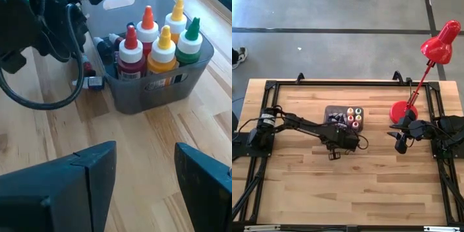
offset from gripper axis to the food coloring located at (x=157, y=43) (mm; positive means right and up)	21, 46
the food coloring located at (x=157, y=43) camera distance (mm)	234
